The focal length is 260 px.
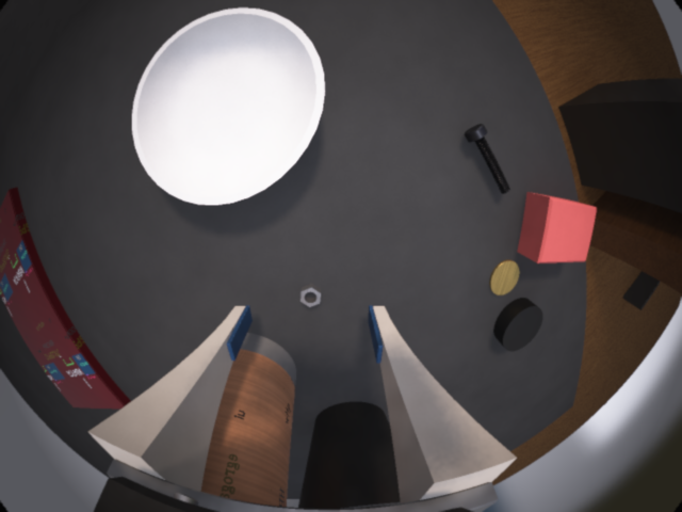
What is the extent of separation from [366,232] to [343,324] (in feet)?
0.17

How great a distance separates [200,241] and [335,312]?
0.08 meters

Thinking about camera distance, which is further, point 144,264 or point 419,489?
point 144,264

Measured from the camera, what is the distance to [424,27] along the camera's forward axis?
8.8 cm

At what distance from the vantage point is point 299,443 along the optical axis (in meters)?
0.18

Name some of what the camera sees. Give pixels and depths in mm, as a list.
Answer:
- nut (309, 300): 130 mm
- bolt (488, 155): 105 mm
- coin (504, 277): 135 mm
- bowl (227, 106): 94 mm
- cap (518, 323): 135 mm
- bottle (254, 427): 85 mm

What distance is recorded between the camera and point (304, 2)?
0.08 metres

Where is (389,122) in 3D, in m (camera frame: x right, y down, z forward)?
(0.022, -0.060, 0.106)

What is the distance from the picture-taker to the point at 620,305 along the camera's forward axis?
4.017ft

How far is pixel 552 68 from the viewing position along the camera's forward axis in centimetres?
68.3

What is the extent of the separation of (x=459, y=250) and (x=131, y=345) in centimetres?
22.6

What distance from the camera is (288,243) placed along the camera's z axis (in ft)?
0.40

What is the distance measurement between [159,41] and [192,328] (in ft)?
0.54

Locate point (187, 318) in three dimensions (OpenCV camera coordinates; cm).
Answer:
(-9.1, 3.7, 13.3)

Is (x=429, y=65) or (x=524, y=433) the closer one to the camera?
(x=429, y=65)

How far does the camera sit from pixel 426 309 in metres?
0.14

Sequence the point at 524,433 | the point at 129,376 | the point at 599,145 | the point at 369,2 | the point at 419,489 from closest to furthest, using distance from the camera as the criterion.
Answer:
1. the point at 419,489
2. the point at 369,2
3. the point at 129,376
4. the point at 524,433
5. the point at 599,145

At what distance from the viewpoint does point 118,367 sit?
0.15 m
